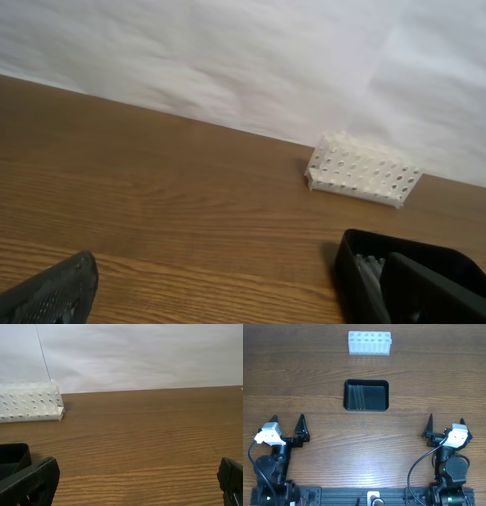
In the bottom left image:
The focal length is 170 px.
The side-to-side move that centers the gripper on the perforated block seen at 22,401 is 29.5 cm to the left.
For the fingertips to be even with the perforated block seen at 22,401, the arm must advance 30.3 cm.
